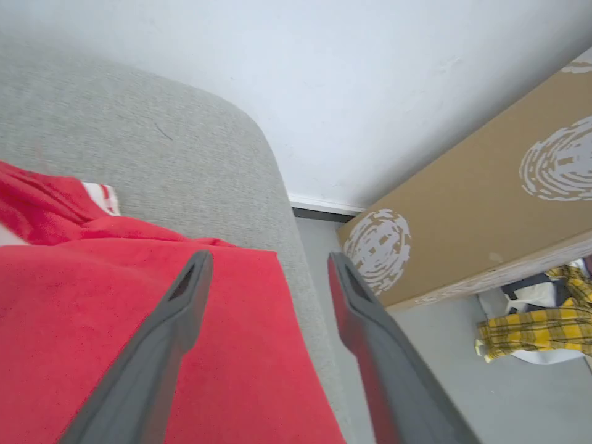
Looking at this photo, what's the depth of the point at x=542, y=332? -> It's about 87 cm away.
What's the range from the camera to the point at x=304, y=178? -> It's roughly 70 cm from the lens.
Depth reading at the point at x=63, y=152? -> Approximately 20 cm.
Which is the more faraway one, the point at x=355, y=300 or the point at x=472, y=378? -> The point at x=472, y=378 is more distant.
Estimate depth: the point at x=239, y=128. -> 36 cm, roughly.
